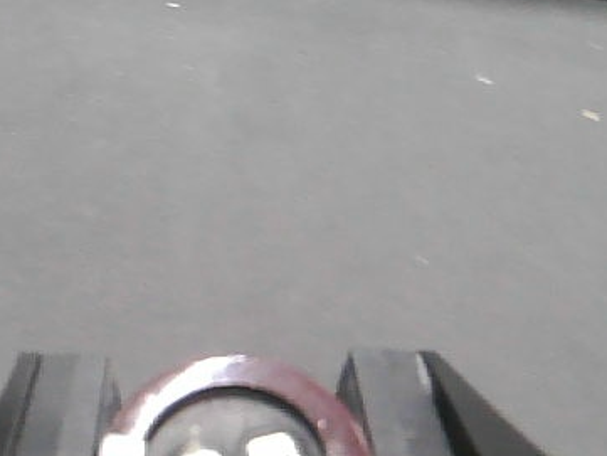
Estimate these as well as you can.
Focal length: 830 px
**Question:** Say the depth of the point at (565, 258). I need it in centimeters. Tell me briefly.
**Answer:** The distance from the camera to the point at (565, 258) is 62.7 centimeters.

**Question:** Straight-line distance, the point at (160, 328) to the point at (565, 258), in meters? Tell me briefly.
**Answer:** The estimated distance from the point at (565, 258) to the point at (160, 328) is 0.301 meters.

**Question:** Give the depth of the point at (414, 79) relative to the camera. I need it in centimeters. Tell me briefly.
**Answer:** From the lens, the point at (414, 79) is about 75.3 centimeters away.

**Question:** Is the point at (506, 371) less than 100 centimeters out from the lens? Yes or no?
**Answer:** yes

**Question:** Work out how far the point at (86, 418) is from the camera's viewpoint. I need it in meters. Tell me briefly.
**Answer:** The range from the camera to the point at (86, 418) is 0.094 meters.

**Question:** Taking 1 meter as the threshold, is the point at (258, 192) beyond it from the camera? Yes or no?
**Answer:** no

